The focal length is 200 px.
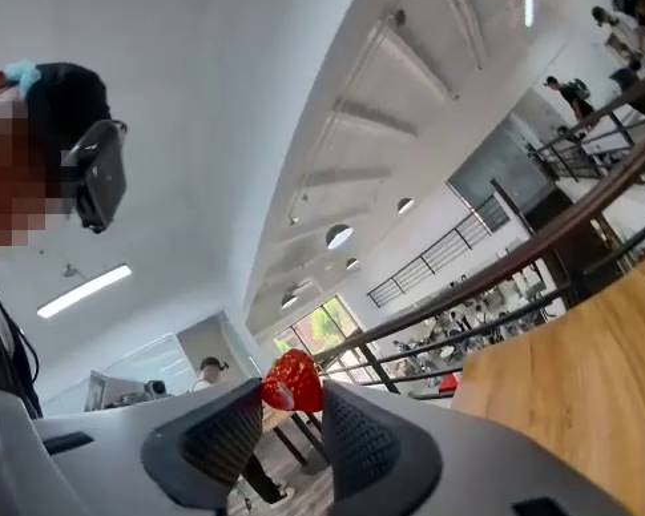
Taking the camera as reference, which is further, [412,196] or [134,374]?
[412,196]

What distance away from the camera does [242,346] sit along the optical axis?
274.9 centimetres

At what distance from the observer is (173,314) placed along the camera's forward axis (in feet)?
8.037

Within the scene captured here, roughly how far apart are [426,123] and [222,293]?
6.211 metres

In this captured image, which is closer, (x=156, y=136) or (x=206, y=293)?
(x=156, y=136)

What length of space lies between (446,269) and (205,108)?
6507 mm

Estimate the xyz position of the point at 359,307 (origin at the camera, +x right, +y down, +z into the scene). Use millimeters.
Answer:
(1499, 1941, 7755)

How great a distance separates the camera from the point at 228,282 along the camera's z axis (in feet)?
9.660

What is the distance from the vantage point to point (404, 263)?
657.0 centimetres

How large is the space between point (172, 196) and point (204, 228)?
2.410ft

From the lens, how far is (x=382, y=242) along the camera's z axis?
698.7 cm

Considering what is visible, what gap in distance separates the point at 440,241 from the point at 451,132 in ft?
9.586

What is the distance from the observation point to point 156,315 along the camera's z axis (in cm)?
232.1

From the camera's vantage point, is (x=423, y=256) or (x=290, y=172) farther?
(x=423, y=256)

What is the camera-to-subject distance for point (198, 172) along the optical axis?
2169 millimetres

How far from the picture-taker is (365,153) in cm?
431.7

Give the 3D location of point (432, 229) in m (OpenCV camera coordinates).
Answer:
(3.215, -0.876, 5.634)

